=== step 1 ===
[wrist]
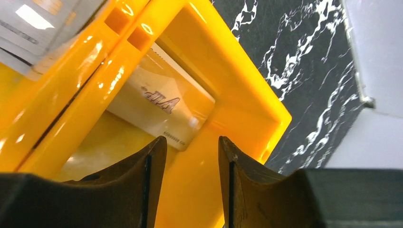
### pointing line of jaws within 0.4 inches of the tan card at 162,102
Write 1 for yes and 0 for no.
0

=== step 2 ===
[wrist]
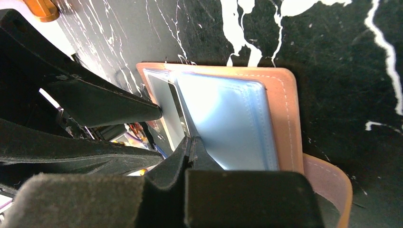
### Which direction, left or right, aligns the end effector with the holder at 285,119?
Right, judging by the image.

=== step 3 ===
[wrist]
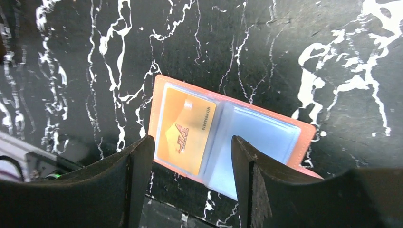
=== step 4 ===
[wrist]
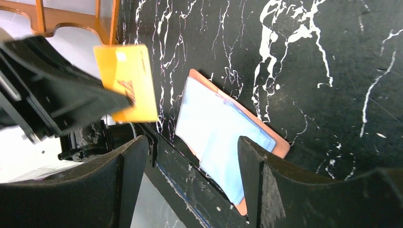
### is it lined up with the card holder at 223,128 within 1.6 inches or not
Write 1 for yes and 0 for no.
0

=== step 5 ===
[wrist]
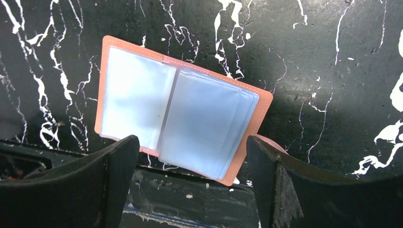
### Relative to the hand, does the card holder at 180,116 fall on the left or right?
Pretty sure it's left.

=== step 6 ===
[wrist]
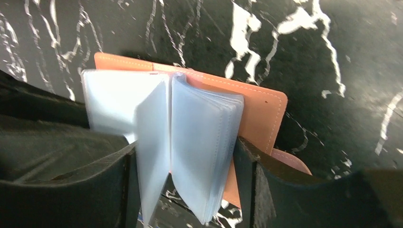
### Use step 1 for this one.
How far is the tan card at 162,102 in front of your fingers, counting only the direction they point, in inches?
Around 1.2 inches forward.

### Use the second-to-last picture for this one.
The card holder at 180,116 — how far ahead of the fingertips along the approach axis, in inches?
1.6 inches forward.

